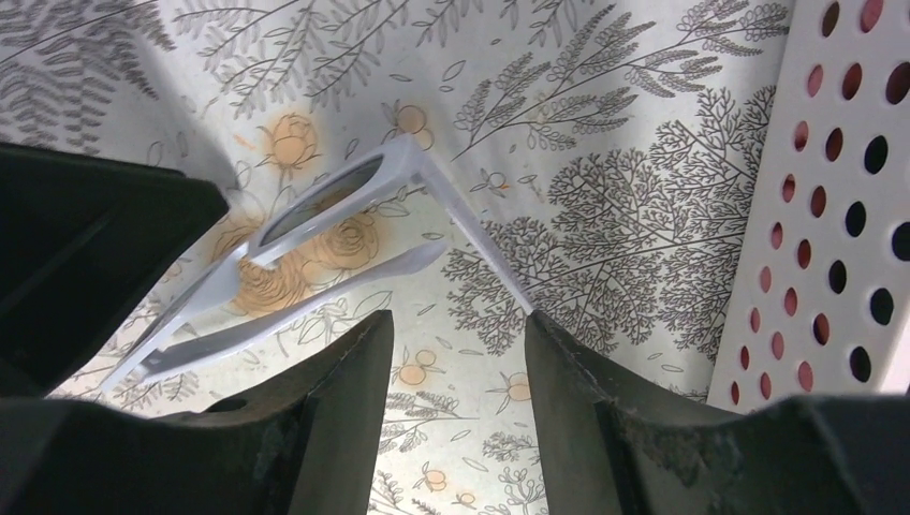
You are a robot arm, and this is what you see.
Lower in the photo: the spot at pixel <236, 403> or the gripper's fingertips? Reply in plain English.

In the photo, the spot at pixel <236, 403> appears lower than the gripper's fingertips.

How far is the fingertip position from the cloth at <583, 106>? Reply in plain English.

Roughly 83 mm.

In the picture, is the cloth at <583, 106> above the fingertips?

Yes.

